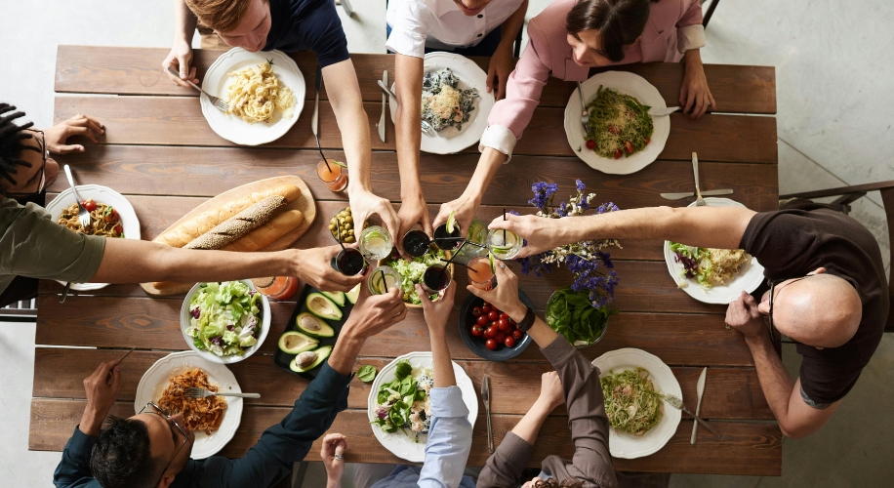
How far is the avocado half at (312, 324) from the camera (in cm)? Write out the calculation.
Edge pixels: (296, 317), (333, 336)
Actual size ≈ 17.9 cm
Apparent size = sqrt((333 - 296)^2 + (336 - 317)^2) = 42 px
Focal length ≈ 530 px
Distance from the camera = focal length * actual size / apparent size = 530 * 17.9 / 42 = 225.9 cm
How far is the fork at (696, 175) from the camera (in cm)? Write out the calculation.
Edge pixels: (692, 152), (701, 206)
Actual size ≈ 24.0 cm
Apparent size = sqrt((701 - 692)^2 + (206 - 152)^2) = 55 px
Distance from the camera = focal length * actual size / apparent size = 530 * 24.0 / 55 = 231.3 cm
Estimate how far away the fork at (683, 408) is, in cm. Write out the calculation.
Edge pixels: (664, 395), (721, 435)
Actual size ≈ 29.4 cm
Apparent size = sqrt((721 - 664)^2 + (435 - 395)^2) = 70 px
Distance from the camera = focal length * actual size / apparent size = 530 * 29.4 / 70 = 222.6 cm
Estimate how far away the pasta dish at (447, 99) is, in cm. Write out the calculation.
Edge pixels: (438, 69), (438, 132)
Actual size ≈ 28.1 cm
Apparent size = 132 - 69 = 63 px
Distance from the camera = focal length * actual size / apparent size = 530 * 28.1 / 63 = 236.4 cm
